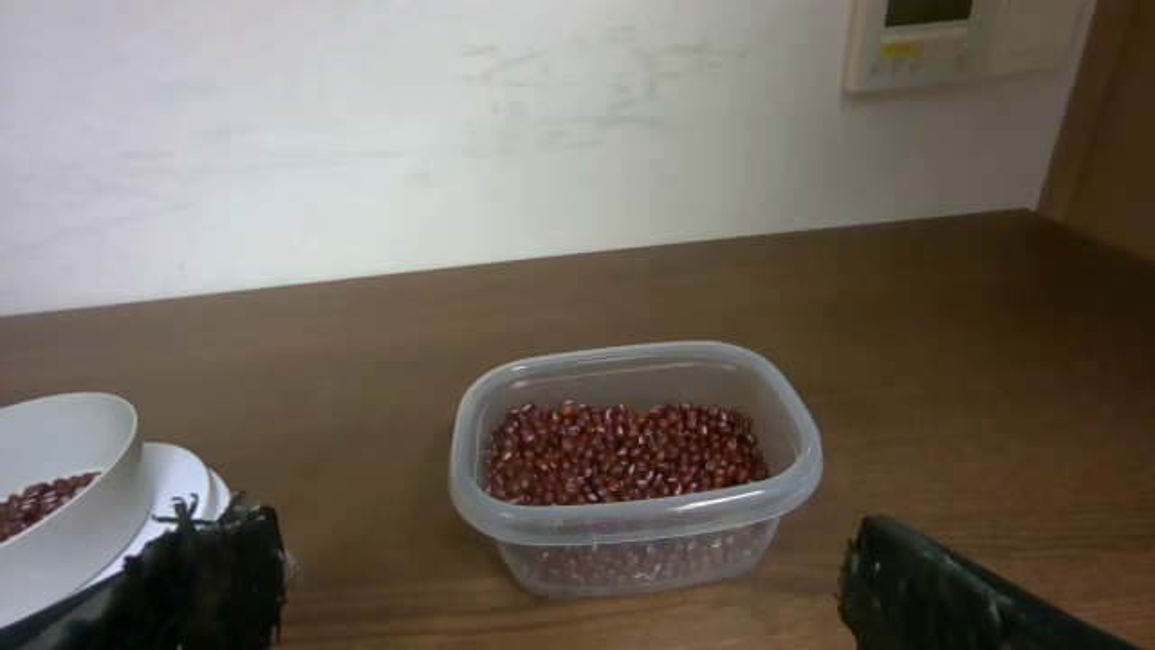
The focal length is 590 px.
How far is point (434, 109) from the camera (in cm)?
55.3
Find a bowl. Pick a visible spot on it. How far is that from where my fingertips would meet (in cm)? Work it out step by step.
Where the fingertips would meet: pixel (571, 539), depth ≈ 9.5 cm
Bowl: pixel (603, 549), depth ≈ 24.3 cm
Ahead = object depth - fingertip depth = 24.3 - 9.5 = 14.8 cm
Right of the fingertips ≈ 1.3 cm
Down from the fingertips ≈ 5.9 cm
Total distance = √(ahead² + right² + down²) = √(14.8² + 1.3² + 5.9²) = 16.0 cm
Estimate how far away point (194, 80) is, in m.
0.52
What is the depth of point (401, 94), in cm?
54.4
